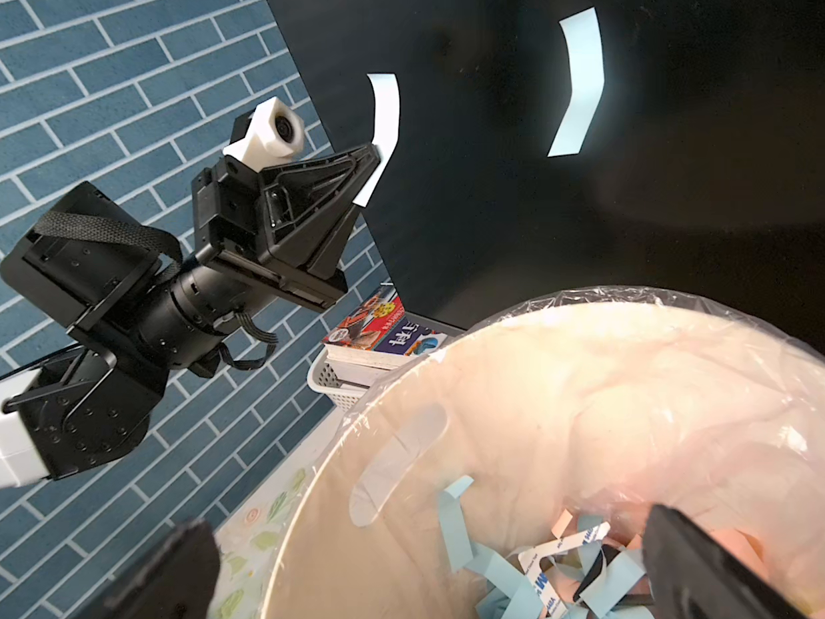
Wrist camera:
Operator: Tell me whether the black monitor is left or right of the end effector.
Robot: Looks like right.
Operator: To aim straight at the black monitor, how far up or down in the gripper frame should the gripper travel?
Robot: Shift 1.4 inches up to line up.
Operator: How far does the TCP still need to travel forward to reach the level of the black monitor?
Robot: Around 5.6 inches forward.
